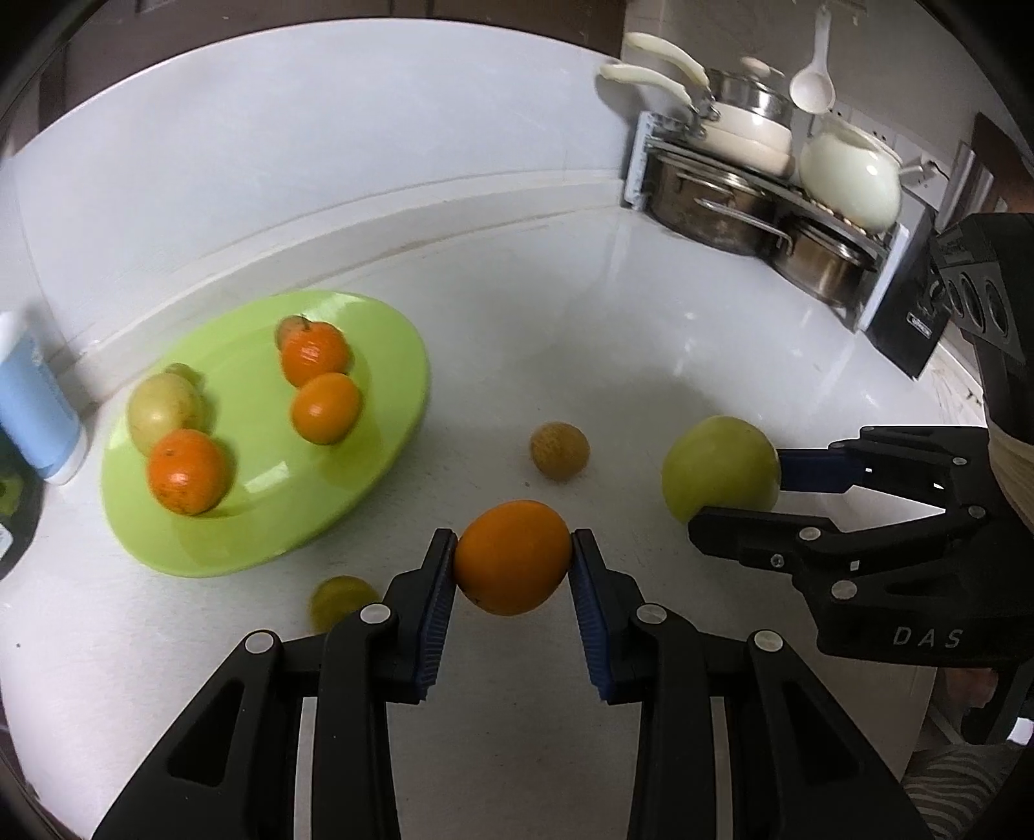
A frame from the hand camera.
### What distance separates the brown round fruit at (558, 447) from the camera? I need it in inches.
Roughly 6.9 in.

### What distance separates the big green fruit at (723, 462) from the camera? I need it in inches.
Roughly 5.1 in.

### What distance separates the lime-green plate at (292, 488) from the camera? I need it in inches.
Roughly 6.4 in.

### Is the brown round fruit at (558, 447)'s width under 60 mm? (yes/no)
Yes.

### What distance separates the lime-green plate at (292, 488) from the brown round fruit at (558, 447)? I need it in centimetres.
Roughly 12.4 cm.

